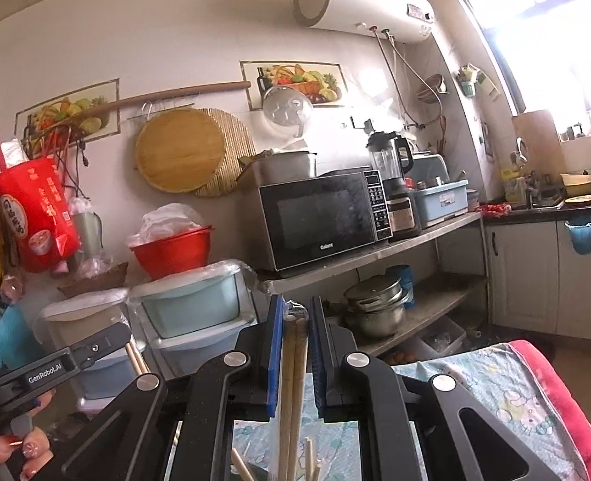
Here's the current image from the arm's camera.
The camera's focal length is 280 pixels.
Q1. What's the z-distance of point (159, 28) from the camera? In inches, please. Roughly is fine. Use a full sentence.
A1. Along the camera's viewing axis, point (159, 28) is 39 in out.

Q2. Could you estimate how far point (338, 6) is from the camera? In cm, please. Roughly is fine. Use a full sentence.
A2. Point (338, 6) lies at roughly 104 cm from the camera.

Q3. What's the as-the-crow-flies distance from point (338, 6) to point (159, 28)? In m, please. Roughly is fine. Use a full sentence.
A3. A string stretched from point (338, 6) to point (159, 28) would measure 0.91 m.

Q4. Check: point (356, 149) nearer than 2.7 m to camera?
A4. yes

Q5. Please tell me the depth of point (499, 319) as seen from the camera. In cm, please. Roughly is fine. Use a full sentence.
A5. Looking through the camera, point (499, 319) is about 121 cm away.

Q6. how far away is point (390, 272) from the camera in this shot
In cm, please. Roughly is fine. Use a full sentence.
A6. The depth of point (390, 272) is 122 cm.

